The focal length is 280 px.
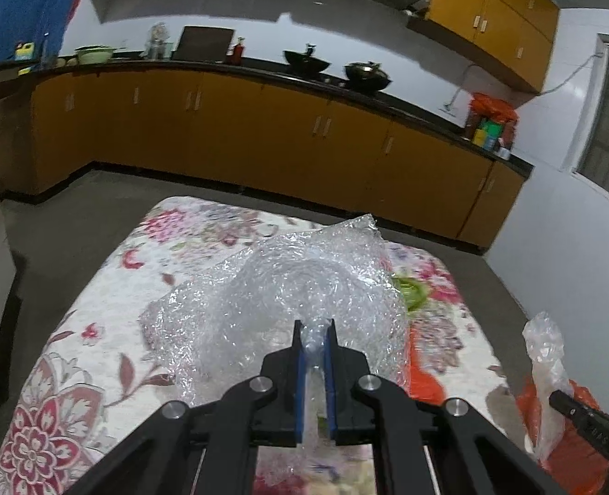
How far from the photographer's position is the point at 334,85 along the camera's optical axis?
4.861 ft

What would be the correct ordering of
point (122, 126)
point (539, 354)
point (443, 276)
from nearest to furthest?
1. point (539, 354)
2. point (443, 276)
3. point (122, 126)

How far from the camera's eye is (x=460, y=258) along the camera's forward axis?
6.030ft

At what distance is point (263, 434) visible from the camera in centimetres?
6.2

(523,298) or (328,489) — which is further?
(523,298)

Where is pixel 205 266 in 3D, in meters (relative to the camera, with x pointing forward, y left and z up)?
(0.349, 0.127, -0.023)

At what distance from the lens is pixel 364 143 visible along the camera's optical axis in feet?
5.08

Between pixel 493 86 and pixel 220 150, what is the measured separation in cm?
225.0

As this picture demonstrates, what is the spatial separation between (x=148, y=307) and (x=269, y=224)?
0.25 m

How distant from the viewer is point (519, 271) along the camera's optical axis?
1.57 m

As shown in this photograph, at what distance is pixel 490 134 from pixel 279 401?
94.28 inches

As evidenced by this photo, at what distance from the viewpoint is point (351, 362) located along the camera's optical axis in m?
0.09

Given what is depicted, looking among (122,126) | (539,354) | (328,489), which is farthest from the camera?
(122,126)

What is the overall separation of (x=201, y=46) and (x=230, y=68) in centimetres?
64.8

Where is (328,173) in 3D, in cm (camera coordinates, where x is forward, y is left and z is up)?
(164.9, -14.3, 44.3)

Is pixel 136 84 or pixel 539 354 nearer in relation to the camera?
pixel 539 354

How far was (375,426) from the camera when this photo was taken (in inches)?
2.47

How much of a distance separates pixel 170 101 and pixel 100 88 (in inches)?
22.51

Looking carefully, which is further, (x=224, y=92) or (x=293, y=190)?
(x=293, y=190)

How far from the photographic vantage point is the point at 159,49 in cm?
146.2

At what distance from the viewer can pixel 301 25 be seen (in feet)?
5.18

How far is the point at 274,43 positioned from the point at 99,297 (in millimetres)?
2072

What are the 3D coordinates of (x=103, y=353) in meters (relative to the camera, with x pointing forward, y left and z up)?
(0.203, 0.189, -0.096)
